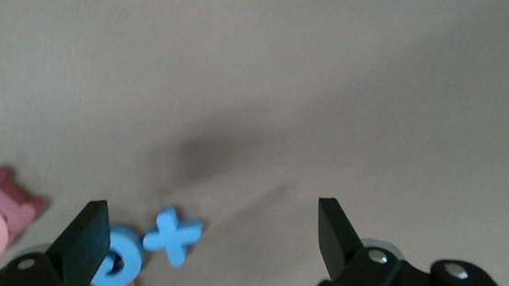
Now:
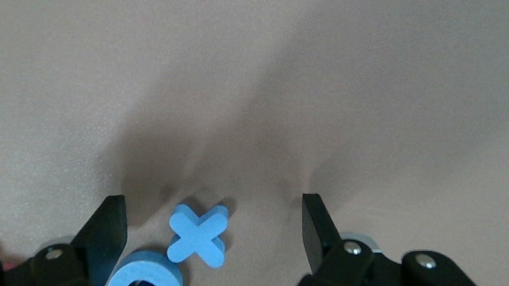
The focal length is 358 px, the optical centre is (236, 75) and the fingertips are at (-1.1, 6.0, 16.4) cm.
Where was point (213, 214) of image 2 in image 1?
[191, 225]
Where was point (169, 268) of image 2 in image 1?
[139, 249]
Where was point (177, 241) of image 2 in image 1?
[154, 234]
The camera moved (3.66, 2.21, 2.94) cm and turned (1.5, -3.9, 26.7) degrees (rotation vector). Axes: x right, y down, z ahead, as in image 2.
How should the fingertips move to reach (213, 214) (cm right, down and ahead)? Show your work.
In image 1: (191, 225)
Lens distortion: small
Corrected for the turn = (191, 225) rotated by (-1.5, 3.9, -26.7) degrees = (289, 235)
Parallax in x = 289 − 213 = 76 px
Pixels from centre = 289 − 236 = 53 px
Depth = (focal length × move right − pixels from centre × move ahead) / parallax = (358 × 3.66 − 53 × 2.94) / 76 = (1310.28 − 155.82) / 76 = 1154.46 / 76 = 15.2 cm
Right of the camera = (x − centre x) × depth / focal length = (213 − 236) × 15.2 / 358 = -1.0 cm
Down from the camera = (y − centre y) × depth / focal length = (214 − 75) × 15.2 / 358 = 5.9 cm
From the fingertips = (right, down, depth) − fingertips = (-1.0, 5.9, 15.2) − (-1.1, 6.0, 16.4) = (0.1, -0.1, -1.2) cm
Between the fingers? yes
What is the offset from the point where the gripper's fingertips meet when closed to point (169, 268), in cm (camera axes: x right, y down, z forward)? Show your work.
In image 1: (139, 249)
Lens distortion: small
Corrected for the turn = (139, 249) rotated by (-1.5, 3.9, -26.7) degrees = (253, 279)
Parallax in x = 253 − 169 = 84 px
Pixels from centre = 253 − 236 = 17 px
Depth = (focal length × move right − pixels from centre × move ahead) / parallax = (358 × 3.66 − 17 × 2.94) / 84 = (1310.28 − 49.98) / 84 = 1260.3 / 84 = 15.0 cm
Right of the camera = (x − centre x) × depth / focal length = (169 − 236) × 15.0 / 358 = -2.8 cm
Down from the camera = (y − centre y) × depth / focal length = (268 − 75) × 15.0 / 358 = 8.1 cm
From the fingertips = (right, down, depth) − fingertips = (-2.8, 8.1, 15.0) − (-1.1, 6.0, 16.4) = (-1.7, 2.1, -1.4) cm
Between the fingers? no
